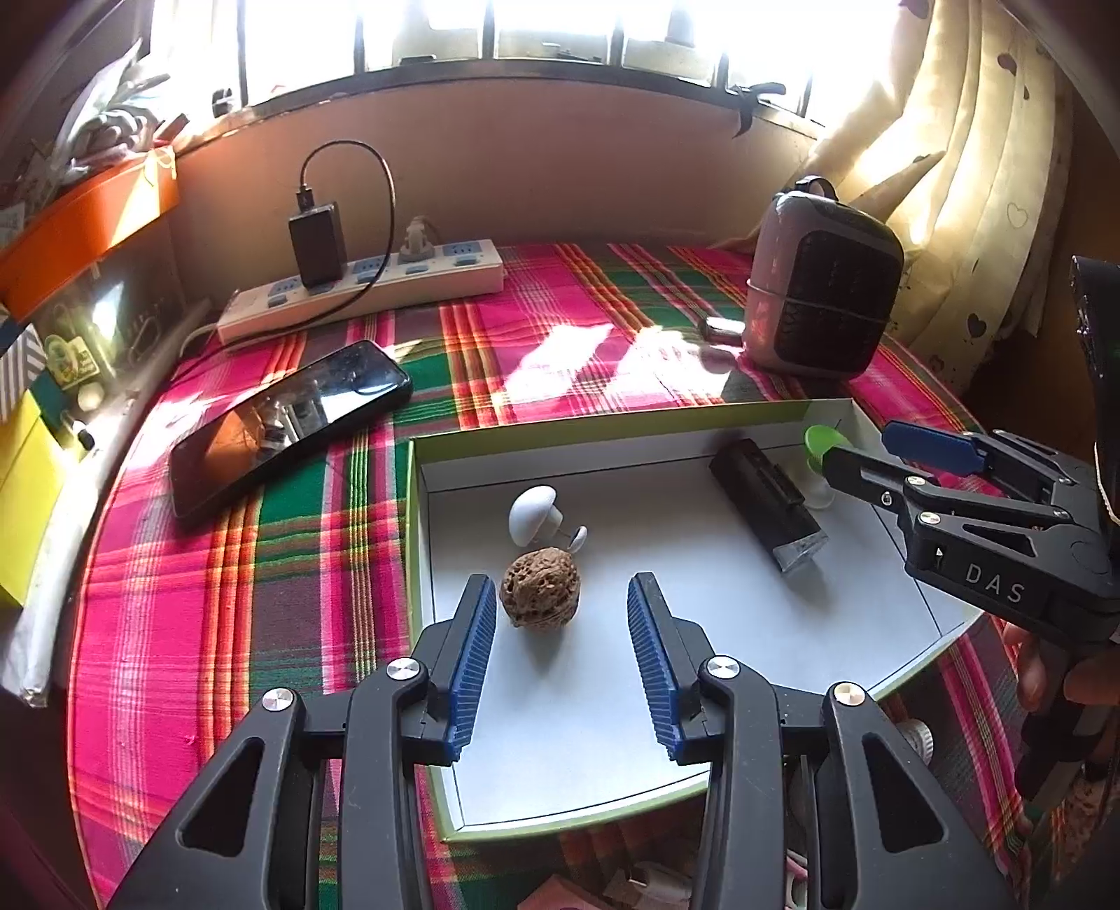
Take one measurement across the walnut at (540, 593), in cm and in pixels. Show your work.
Real size ≈ 2.7 cm
Opposite edges: (531, 552), (549, 629)
Size in the image = √((549 − 531)² + (629 − 552)²) = 79 px
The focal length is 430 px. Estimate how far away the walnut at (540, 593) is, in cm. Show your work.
Distance from the camera = focal length × real size / size in the image = 430 × 2.7 / 79 = 14.7 cm
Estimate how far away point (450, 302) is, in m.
0.318
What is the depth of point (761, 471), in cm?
18.3
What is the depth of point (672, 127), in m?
0.366
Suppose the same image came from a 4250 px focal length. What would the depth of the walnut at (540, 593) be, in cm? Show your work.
Distance from the camera = focal length × real size / size in the image = 4250 × 2.7 / 79 = 145.3 cm
